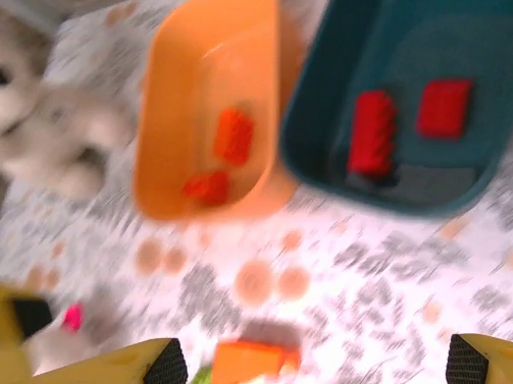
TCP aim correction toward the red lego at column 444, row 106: 0.102 metres to the right, 0.011 metres up
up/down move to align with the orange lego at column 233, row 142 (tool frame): 0.037 metres down
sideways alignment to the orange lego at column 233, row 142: 0.075 metres to the left
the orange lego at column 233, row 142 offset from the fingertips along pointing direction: 0.304 metres
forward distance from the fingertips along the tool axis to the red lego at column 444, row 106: 0.236 metres
